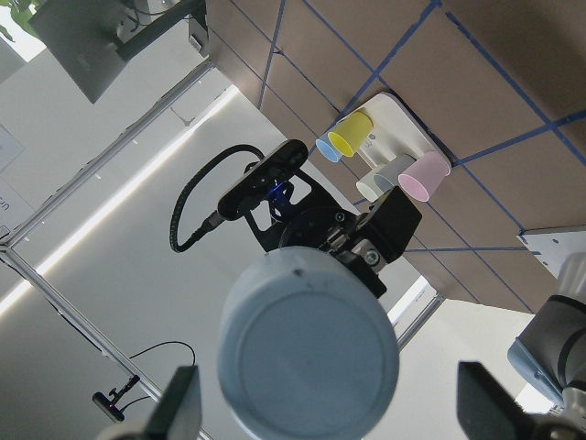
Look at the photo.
- Jaw opening for the cup located at 349,133 (cm)? Tell me briefly.
- My estimate is 7 cm.
- Please report the distance between the lens and the cup located at 349,133. Use cm. Tell me briefly.
- It's about 96 cm away.
- Please estimate the real-world length of the cup located at 349,133, taking its longest visible dimension. Use cm. Tell me briefly.
- About 10 cm.
